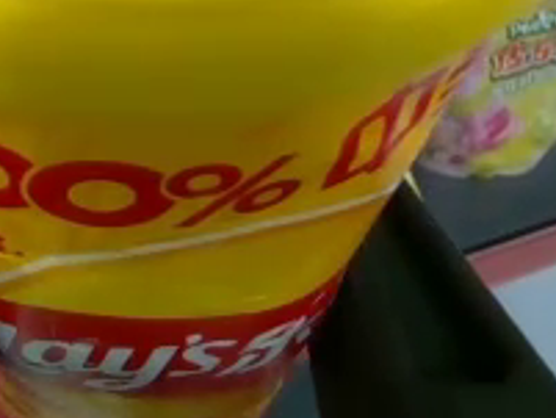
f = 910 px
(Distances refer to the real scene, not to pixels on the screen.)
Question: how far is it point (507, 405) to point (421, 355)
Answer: 0.8 centimeters.

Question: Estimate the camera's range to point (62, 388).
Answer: 9.1 centimeters.

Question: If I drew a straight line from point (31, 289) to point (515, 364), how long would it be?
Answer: 4.3 centimeters.

